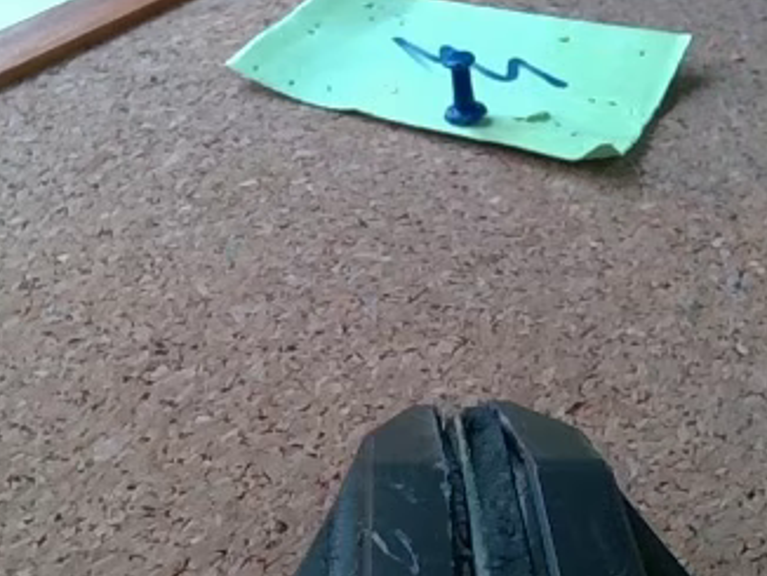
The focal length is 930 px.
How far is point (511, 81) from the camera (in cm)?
18.9
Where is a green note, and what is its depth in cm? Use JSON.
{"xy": [332, 55], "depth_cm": 19.8}
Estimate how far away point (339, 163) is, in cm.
16.9
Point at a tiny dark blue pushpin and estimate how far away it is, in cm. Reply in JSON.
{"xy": [467, 111], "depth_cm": 17.8}
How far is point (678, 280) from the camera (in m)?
0.144
